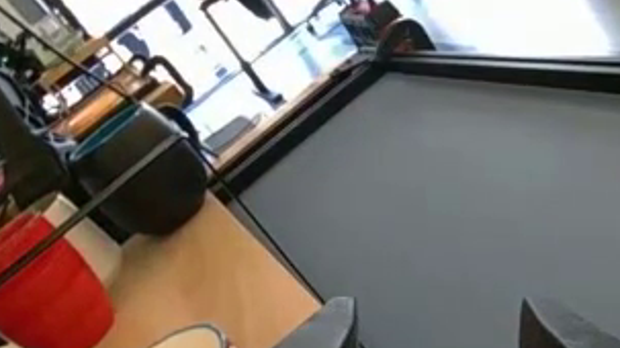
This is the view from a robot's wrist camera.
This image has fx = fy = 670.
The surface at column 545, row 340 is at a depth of 3.5 inches.
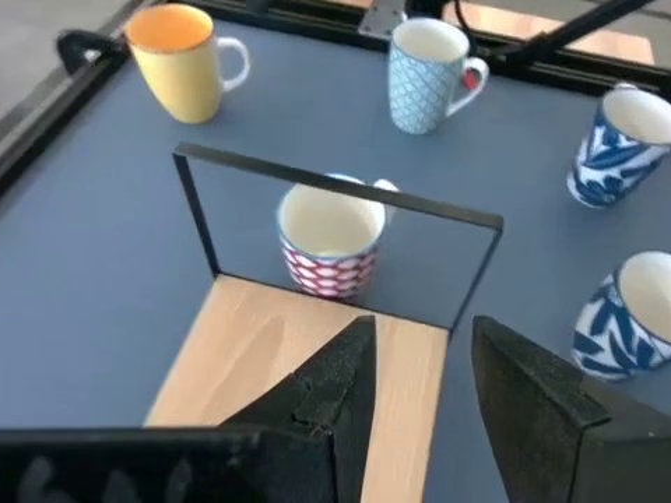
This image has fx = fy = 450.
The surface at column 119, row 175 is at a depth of 19.9 inches.
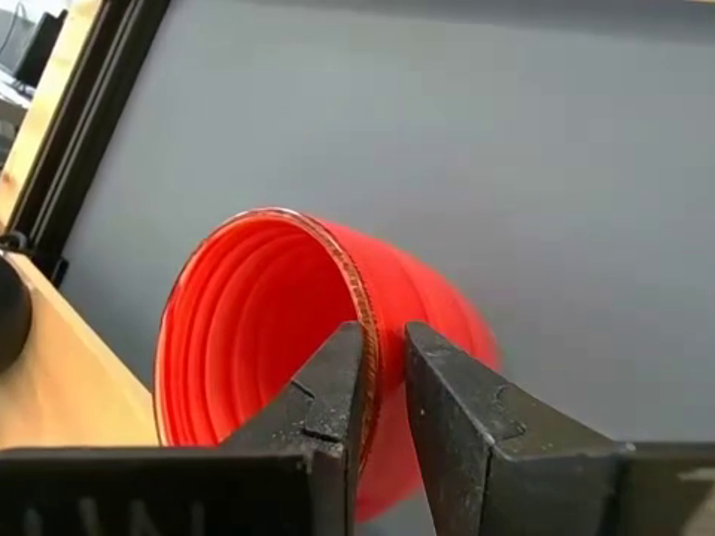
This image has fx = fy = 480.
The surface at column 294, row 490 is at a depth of 1.3 inches.
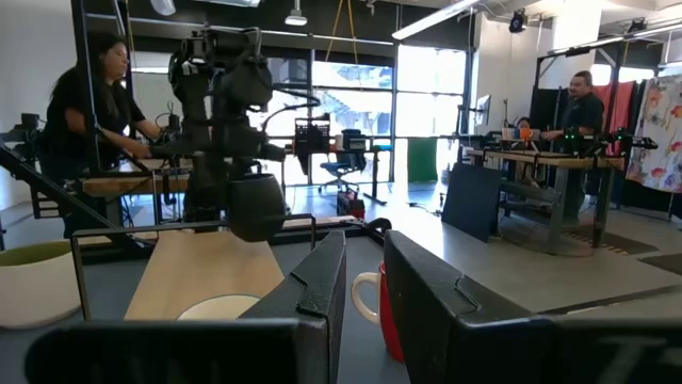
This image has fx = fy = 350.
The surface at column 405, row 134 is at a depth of 159.2 inches.
